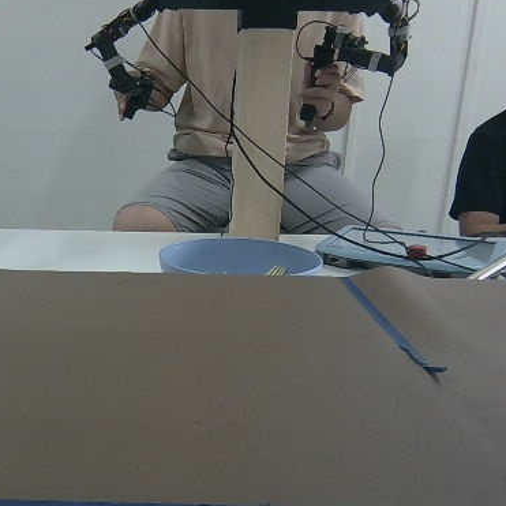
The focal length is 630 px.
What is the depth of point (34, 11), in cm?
225.9
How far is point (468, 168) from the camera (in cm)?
161.8
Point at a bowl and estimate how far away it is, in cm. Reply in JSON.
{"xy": [213, 255], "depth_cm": 84.2}
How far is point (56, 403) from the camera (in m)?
0.395
